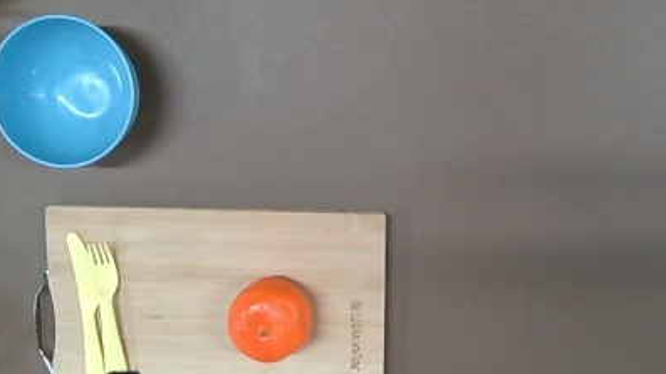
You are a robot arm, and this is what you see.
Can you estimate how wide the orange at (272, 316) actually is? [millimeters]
75 mm.
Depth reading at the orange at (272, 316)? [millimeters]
571 mm.
